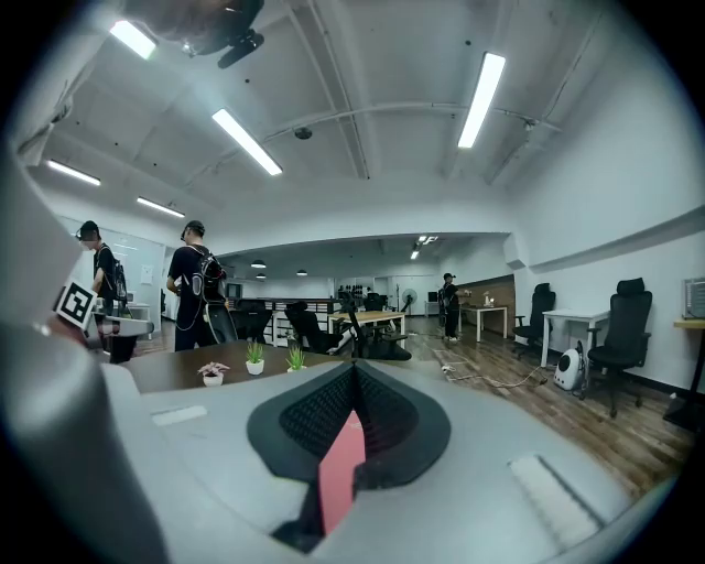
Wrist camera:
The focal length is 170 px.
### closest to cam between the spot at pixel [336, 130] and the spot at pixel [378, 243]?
spot at pixel [336, 130]

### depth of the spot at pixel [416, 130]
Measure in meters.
1.85

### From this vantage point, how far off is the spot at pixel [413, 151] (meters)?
2.27

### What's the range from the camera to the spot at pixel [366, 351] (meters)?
1.50

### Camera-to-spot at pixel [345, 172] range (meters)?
2.92

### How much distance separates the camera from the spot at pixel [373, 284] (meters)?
4.78

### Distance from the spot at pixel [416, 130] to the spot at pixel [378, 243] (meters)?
3.04

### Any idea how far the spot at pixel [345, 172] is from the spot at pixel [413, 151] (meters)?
1.34

